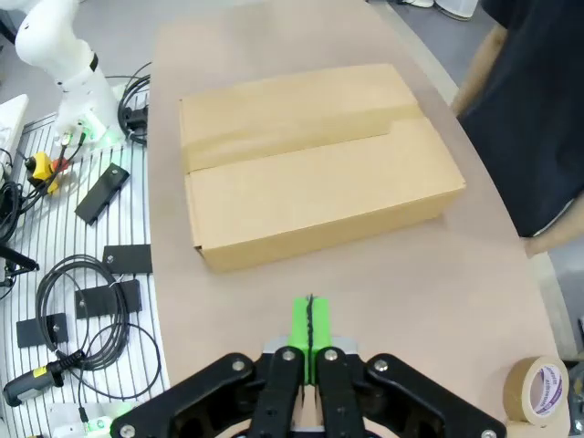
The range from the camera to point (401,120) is 43.3cm.
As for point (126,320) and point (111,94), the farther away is point (111,94).
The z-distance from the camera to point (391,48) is 66.3cm.
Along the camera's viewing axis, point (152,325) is 54.9cm out.
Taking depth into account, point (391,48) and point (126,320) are 81.4cm apart.
